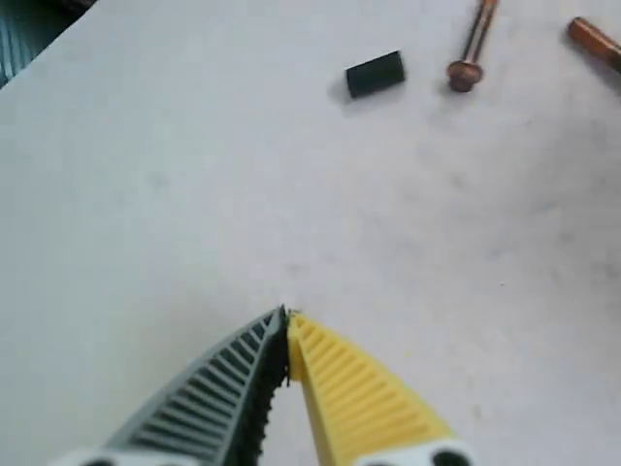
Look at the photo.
### Is the camera more than 0.1m away from the point at (123,440)? Write 1 for yes and 0 for no.
0

### The point at (534,323) is how far from the camera (m)?
0.211m

### Work out whether the point at (336,429) or the point at (350,162) is the more distant one.
the point at (350,162)

### Please compute the straight-line distance between the point at (499,138) and the point at (350,162). (in m)
0.081m

### quick q: the point at (364,120) under 0.5m from the cam? Write 1 for yes and 0 for no.
1

